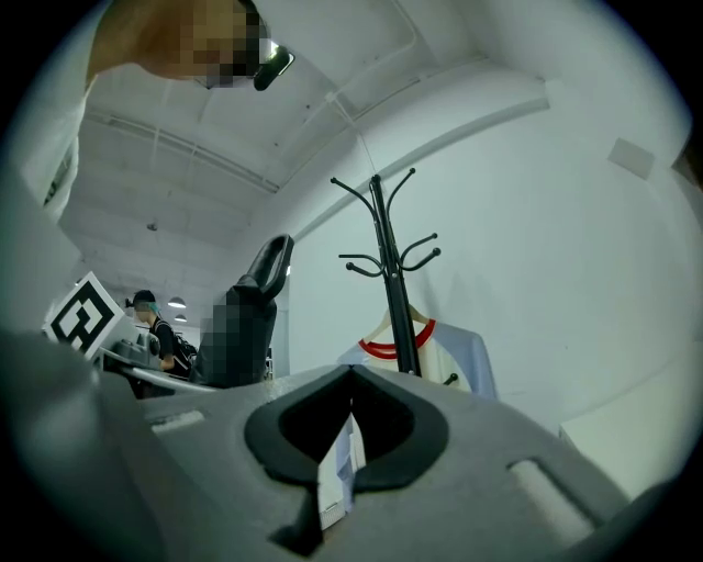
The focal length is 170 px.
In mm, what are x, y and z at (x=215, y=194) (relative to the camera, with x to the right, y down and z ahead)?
(-2627, -1642, 2443)

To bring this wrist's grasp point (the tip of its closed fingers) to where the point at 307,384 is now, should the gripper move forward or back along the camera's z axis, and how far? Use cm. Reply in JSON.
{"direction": "back", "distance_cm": 3.2}

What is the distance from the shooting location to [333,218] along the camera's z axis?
4.291 ft

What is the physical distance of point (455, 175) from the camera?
719mm

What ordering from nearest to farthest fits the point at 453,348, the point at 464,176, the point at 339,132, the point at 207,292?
the point at 453,348, the point at 464,176, the point at 339,132, the point at 207,292

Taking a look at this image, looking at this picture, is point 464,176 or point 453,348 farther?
point 464,176

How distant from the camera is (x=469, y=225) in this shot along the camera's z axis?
634 millimetres

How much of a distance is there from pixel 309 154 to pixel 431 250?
2186 millimetres

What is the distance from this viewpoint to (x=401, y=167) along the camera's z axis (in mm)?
964

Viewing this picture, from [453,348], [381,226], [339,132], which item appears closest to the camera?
[453,348]

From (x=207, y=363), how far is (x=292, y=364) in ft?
4.218

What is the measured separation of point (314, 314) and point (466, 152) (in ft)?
4.642

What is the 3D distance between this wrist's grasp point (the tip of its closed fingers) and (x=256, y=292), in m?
0.105

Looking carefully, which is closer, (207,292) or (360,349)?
(360,349)

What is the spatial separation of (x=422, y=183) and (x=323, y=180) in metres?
1.074

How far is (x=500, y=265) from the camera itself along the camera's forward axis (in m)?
0.521

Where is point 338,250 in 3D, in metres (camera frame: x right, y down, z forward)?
(-0.097, -0.207, 1.154)

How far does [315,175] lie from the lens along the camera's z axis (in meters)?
1.674

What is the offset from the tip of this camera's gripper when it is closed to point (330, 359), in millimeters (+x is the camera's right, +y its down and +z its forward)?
(-131, 436, 851)

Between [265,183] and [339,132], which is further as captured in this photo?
[265,183]

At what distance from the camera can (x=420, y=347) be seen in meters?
0.447

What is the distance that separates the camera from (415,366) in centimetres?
36.8

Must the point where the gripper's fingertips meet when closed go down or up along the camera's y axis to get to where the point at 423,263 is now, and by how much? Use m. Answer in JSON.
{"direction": "up", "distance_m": 0.096}

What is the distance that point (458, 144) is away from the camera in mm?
728

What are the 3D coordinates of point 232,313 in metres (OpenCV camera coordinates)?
(-0.109, 0.030, 0.129)

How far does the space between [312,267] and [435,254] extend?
106.4 cm

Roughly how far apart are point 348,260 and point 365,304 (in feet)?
1.058
